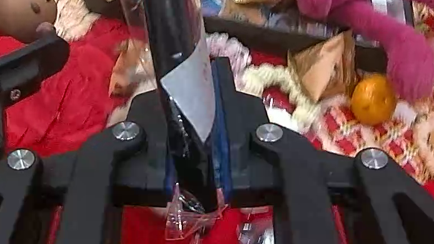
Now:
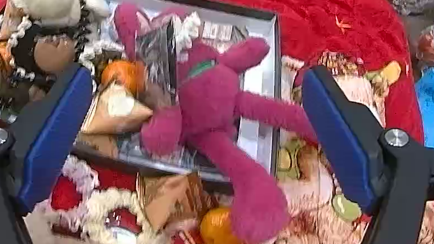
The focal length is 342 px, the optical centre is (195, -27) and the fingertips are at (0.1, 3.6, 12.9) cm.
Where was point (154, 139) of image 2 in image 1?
out of view
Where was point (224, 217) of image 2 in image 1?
[377, 83]
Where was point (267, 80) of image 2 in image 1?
out of view
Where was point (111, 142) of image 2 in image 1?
[263, 14]
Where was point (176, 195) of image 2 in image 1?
[334, 57]
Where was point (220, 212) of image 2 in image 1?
[371, 81]
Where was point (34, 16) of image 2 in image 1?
out of view
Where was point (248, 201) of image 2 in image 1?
[407, 48]
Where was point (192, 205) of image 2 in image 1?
[344, 76]
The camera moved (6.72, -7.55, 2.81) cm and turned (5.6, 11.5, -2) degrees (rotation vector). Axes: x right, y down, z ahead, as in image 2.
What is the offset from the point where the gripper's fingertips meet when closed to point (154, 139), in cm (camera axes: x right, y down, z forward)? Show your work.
In image 1: out of view, so can't triangulate
Estimated depth ≈ 23.1 cm
Right of the camera ≈ -3.0 cm
Down from the camera ≈ 12.3 cm
From the fingertips = (right, down, depth) - fingertips = (-3.0, 12.3, 23.1) - (0.1, 3.6, 12.9) = (-3.1, 8.7, 10.2) cm
Is that point where the fingertips would close? no
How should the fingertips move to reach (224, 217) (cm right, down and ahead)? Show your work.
In image 1: (377, 83)
Lens distortion: too large to triangulate
Estimated depth ≈ 21.3 cm
Right of the camera ≈ 2.2 cm
Down from the camera ≈ 18.7 cm
From the fingertips = (right, down, depth) - fingertips = (2.2, 18.7, 21.3) - (0.1, 3.6, 12.9) = (2.1, 15.1, 8.4) cm
Is that point where the fingertips would close? no
